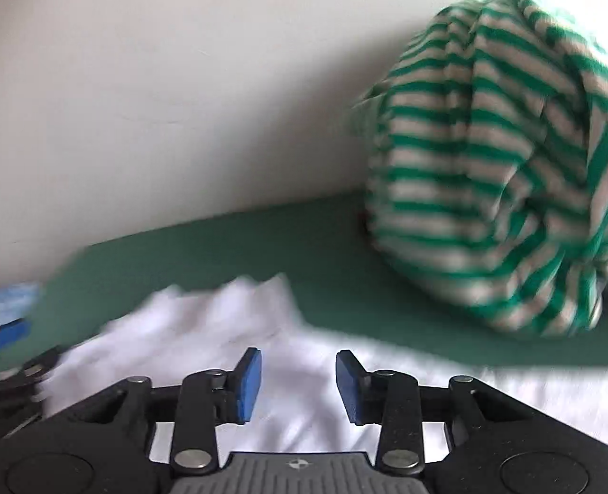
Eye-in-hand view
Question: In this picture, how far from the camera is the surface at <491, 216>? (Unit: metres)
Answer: 0.17 meters

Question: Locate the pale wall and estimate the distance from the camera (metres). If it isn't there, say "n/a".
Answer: <131, 80>, 0.33 meters

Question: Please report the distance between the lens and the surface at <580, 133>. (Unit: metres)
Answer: 0.14 meters

